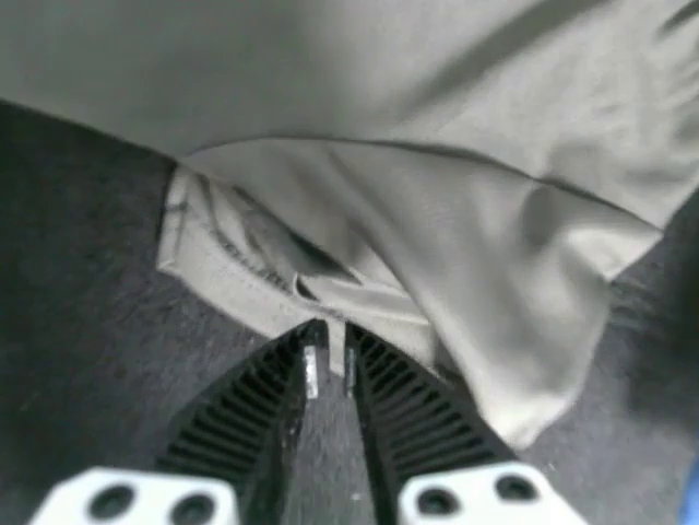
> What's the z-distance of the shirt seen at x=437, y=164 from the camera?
About 146 mm.
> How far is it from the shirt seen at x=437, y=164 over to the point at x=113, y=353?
About 129 mm.
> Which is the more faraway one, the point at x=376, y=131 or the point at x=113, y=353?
The point at x=113, y=353.
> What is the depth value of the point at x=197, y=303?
About 171 mm.
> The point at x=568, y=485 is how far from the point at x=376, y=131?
About 152 mm.
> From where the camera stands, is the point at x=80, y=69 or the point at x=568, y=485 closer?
The point at x=80, y=69.
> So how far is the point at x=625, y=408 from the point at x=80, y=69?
About 217 mm.
